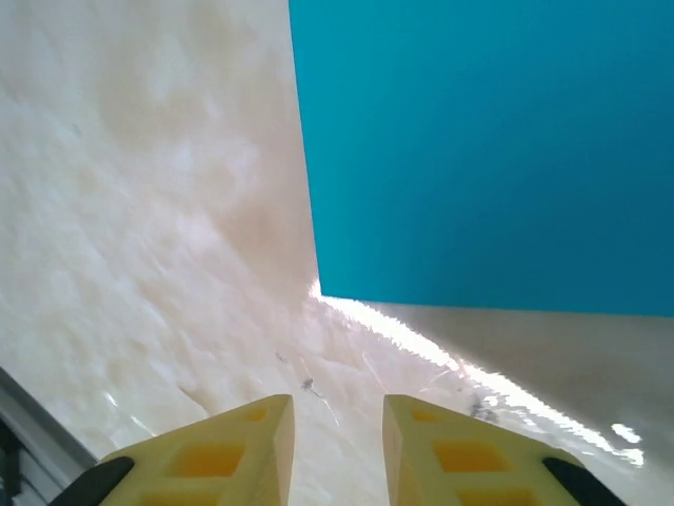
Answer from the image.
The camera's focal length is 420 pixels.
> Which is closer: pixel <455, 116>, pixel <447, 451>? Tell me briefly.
Between pixel <455, 116> and pixel <447, 451>, the one closer to the camera is pixel <447, 451>.
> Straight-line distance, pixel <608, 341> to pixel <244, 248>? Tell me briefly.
The distance of pixel <608, 341> from pixel <244, 248> is about 10.7 cm.
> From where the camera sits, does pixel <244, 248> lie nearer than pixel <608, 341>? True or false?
false
